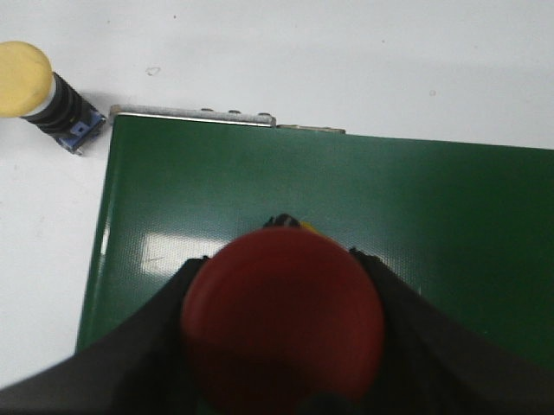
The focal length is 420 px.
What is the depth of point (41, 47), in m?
0.28
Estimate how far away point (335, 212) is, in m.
0.19
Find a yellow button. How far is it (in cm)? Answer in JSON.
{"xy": [26, 69], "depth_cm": 20.0}
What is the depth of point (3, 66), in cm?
19.9
